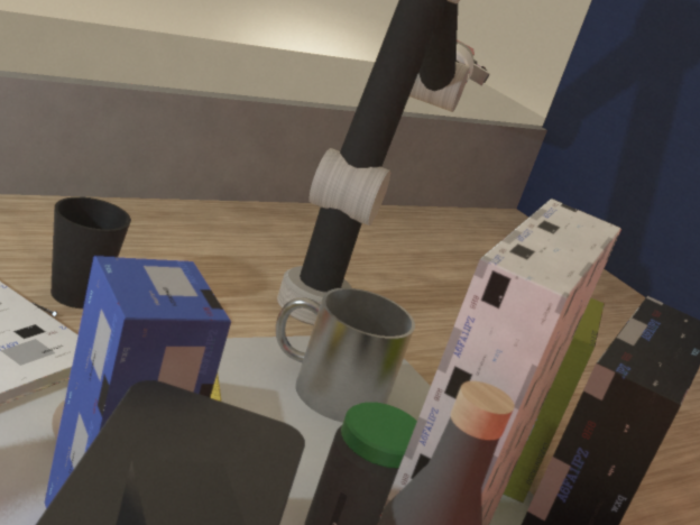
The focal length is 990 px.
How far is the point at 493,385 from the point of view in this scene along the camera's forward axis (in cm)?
56.4

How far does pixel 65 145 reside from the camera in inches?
44.19

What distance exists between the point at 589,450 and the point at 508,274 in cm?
20.1

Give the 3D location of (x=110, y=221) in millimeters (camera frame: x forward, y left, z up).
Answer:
(955, 233, 40)

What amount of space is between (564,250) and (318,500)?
26.5 centimetres

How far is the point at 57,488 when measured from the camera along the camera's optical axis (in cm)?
65.8

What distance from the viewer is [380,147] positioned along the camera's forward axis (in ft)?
3.282

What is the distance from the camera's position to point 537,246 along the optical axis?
1.946 ft

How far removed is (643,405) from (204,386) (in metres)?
0.289

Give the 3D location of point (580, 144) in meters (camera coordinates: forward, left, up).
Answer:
(1.506, -0.350, 0.180)

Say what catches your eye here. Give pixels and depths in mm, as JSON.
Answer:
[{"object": "box", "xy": [609, 444], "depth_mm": 673}, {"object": "bottle", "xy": [435, 516], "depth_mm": 535}, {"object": "cup", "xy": [83, 243], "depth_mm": 898}]

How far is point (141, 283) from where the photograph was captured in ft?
1.954

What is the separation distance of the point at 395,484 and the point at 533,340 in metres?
0.135

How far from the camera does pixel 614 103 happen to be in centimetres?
145.5

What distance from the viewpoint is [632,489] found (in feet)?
2.209
